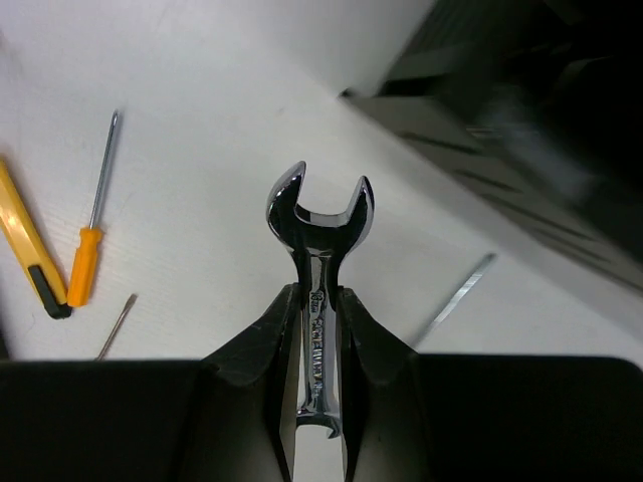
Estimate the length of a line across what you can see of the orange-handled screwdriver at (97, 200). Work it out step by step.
Physical span ≈ 11.6 cm
Endpoints: (76, 307), (115, 111)
Span in the image = √((115 - 76)² + (307 - 111)²) = 200 px
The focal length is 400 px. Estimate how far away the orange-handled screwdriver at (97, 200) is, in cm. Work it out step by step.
Distance = focal length × physical span / span in the image = 400 × 11.6 / 200 = 23.2 cm
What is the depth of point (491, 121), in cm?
11.0
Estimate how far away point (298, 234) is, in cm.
12.7
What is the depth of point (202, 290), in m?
0.252
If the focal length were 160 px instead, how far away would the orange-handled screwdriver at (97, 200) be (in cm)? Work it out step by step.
Distance = focal length × physical span / span in the image = 160 × 11.6 / 200 = 9.3 cm
